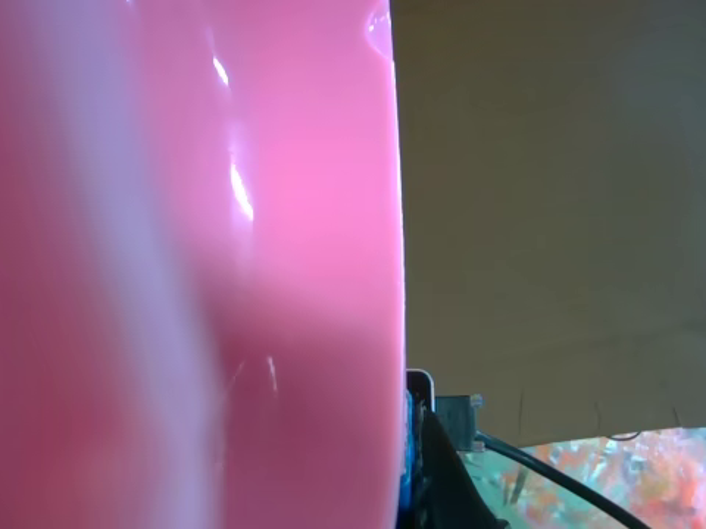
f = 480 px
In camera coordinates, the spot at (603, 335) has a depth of 62.1 cm.
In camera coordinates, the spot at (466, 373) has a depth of 70.2 cm.
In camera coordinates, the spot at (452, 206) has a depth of 72.1 cm.
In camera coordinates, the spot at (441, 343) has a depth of 72.1 cm.
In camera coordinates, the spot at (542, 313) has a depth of 65.8 cm.
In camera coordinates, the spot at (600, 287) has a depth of 62.5 cm.
